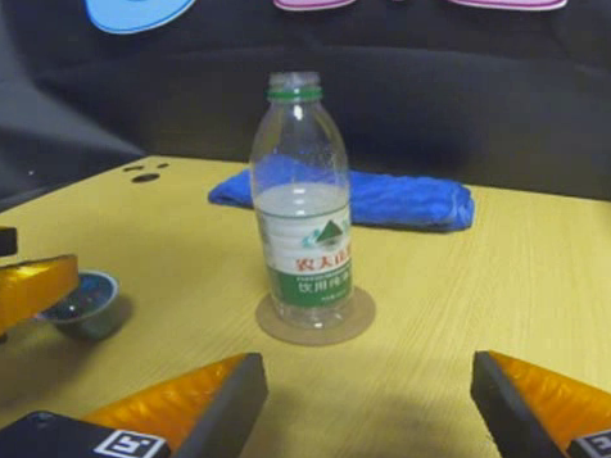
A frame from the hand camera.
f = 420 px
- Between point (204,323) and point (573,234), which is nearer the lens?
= point (204,323)
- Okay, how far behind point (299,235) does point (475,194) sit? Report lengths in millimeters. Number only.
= 277
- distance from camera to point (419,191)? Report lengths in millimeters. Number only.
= 499
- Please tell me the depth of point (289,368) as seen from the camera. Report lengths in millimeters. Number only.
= 289
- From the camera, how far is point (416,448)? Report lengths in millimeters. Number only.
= 212
